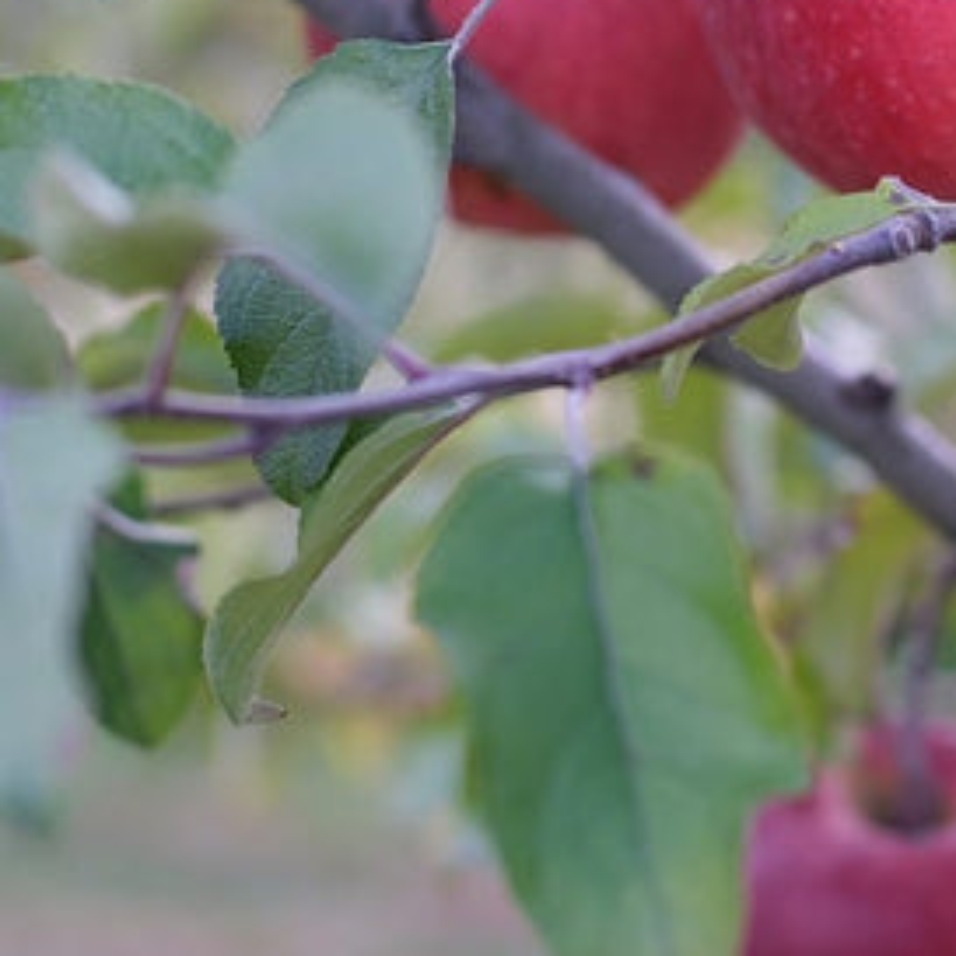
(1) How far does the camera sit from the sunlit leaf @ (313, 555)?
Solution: Its depth is about 560 millimetres.
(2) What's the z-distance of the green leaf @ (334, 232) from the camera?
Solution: About 478 millimetres from the camera.
